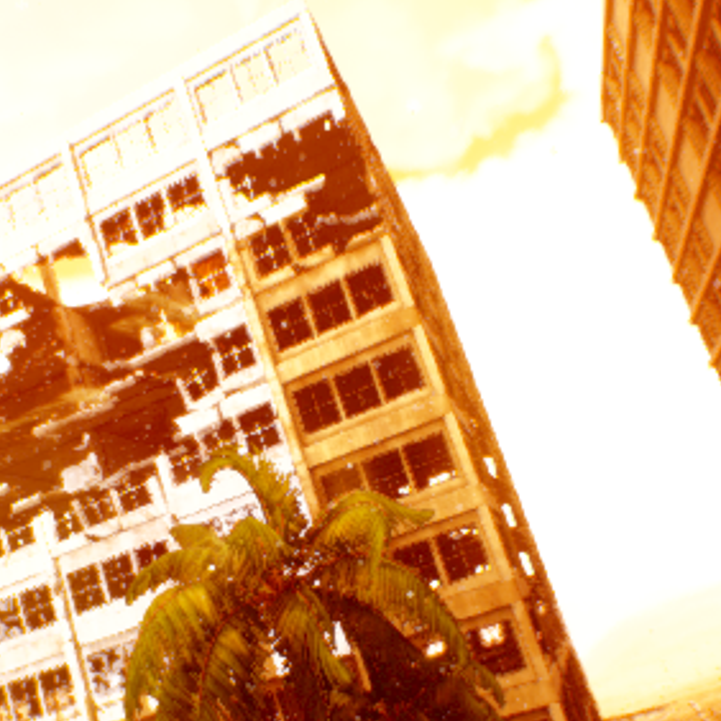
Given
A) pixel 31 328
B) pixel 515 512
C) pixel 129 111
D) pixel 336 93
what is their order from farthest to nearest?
pixel 515 512 → pixel 31 328 → pixel 129 111 → pixel 336 93

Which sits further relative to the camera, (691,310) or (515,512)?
(691,310)

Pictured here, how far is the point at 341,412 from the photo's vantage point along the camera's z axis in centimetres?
2658

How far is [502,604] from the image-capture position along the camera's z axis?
23.7 meters

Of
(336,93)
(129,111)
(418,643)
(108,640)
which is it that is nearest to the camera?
(418,643)

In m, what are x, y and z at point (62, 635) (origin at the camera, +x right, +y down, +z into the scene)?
(-10.54, 9.65, 26.79)

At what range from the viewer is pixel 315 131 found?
3190 cm

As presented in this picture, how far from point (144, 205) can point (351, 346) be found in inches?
428

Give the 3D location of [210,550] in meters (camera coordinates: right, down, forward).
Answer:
(-2.65, 3.35, 13.78)

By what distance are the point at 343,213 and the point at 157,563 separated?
26.4m

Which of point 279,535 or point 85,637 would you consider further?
point 85,637

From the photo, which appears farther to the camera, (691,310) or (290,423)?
(691,310)

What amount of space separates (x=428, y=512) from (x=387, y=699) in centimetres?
435

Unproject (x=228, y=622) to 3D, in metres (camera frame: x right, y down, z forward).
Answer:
(-2.17, 4.28, 12.69)

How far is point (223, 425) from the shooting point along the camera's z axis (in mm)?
30386

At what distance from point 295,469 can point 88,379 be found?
46.1 feet

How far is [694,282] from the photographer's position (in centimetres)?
5028

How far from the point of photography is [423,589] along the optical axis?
13.1m

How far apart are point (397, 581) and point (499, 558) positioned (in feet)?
38.3

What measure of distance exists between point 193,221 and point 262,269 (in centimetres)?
428

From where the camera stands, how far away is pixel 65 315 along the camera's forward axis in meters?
36.5

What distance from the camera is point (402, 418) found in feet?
84.9

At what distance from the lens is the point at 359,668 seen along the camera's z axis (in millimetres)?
24116
